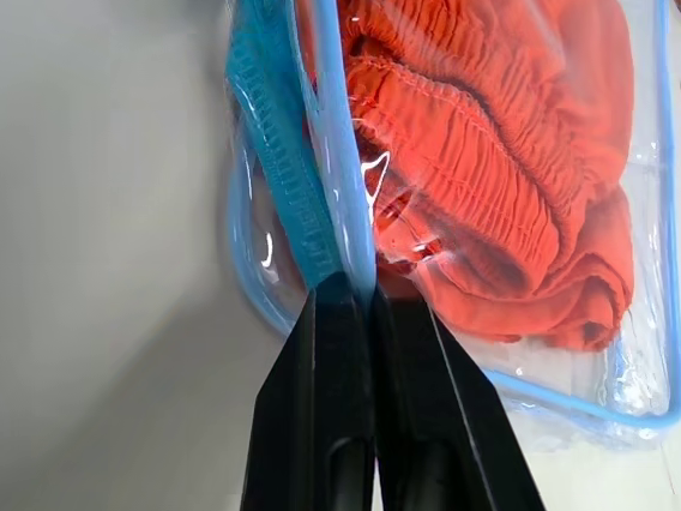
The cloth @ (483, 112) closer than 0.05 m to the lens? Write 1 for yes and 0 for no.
0

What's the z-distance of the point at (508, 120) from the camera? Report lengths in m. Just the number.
0.126

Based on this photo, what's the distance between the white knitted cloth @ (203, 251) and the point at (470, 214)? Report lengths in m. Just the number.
No white knitted cloth in this image

